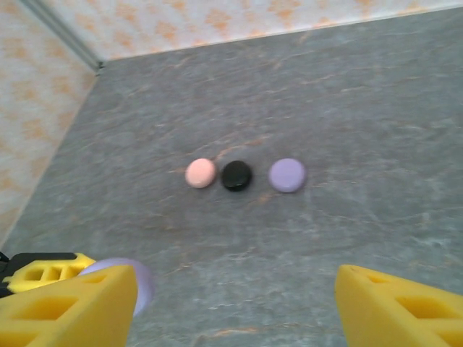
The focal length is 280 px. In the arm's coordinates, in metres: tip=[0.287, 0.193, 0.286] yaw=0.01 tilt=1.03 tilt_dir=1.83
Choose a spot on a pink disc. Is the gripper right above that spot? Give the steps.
Pink disc: pixel (200, 173)
Where the gripper would land: (331, 317)
Gap right in the image ≈ -0.162 m
Gap up in the image ≈ 0.207 m
Image right, in the arm's axes = (cos(yaw), sin(yaw)) = (cos(0.01), sin(0.01)) = (1.000, 0.010)
Image up, in the arm's axes = (-sin(yaw), cos(yaw)) = (-0.010, 1.000)
Move = gap right * image right + gap up * image up = -0.162 * (1.000, 0.010) + 0.207 * (-0.010, 1.000) = (-0.164, 0.205) m
Goal = tip + move = (0.287, 0.193) + (-0.164, 0.205) = (0.123, 0.398) m
Length of the move = sqrt((-0.164)^2 + 0.205^2) = 0.263 m
Lined up (within 0.02 m)? 0.263 >= 0.02, so no
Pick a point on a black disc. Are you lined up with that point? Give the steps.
Black disc: pixel (236, 176)
Where the gripper would land: (331, 317)
Gap right in the image ≈ -0.100 m
Gap up in the image ≈ 0.188 m
Image right, in the arm's axes = (cos(yaw), sin(yaw)) = (cos(0.01), sin(0.01)) = (1.000, 0.010)
Image up, in the arm's axes = (-sin(yaw), cos(yaw)) = (-0.010, 1.000)
Move = gap right * image right + gap up * image up = -0.100 * (1.000, 0.010) + 0.188 * (-0.010, 1.000) = (-0.102, 0.187) m
Goal = tip + move = (0.287, 0.193) + (-0.102, 0.187) = (0.185, 0.380) m
Length of the move = sqrt((-0.102)^2 + 0.187^2) = 0.213 m
Lined up (within 0.02 m)? 0.213 >= 0.02, so no
